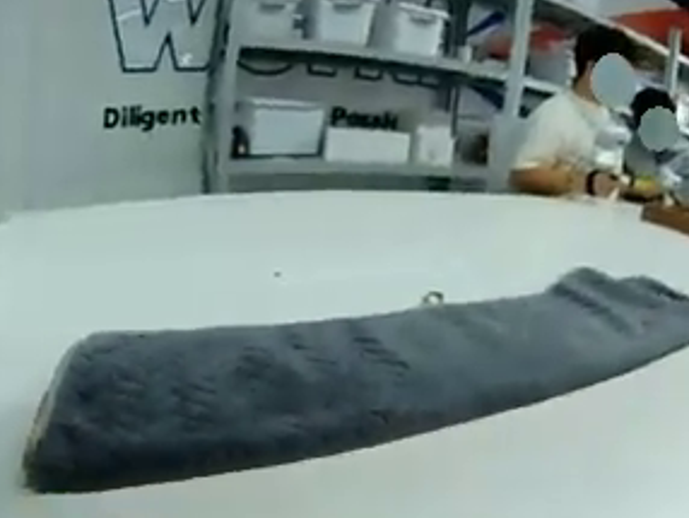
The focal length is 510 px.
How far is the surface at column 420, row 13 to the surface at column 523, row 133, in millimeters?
1027 mm
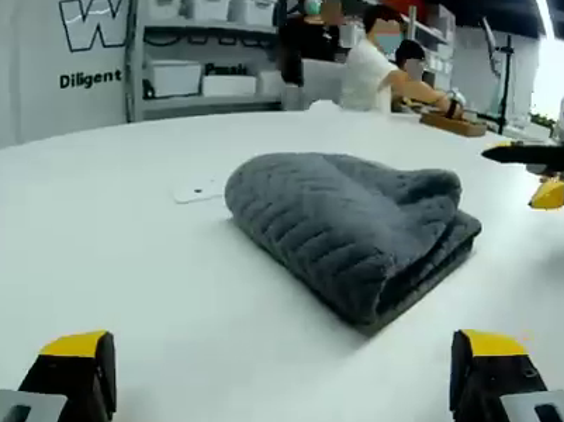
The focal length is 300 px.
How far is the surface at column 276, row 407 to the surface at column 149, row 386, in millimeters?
91 mm
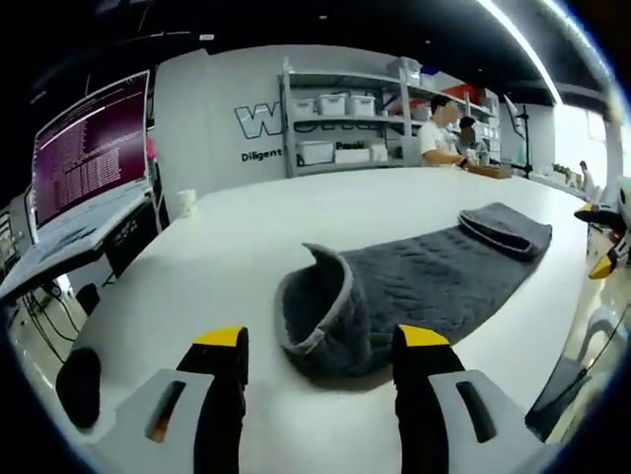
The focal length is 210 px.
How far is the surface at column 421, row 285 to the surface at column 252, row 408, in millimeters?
184 mm
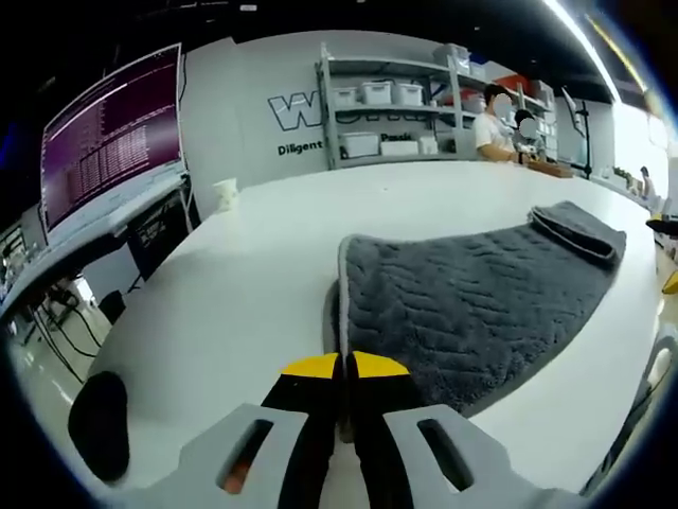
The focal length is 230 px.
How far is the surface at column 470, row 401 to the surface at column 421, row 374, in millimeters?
32 mm
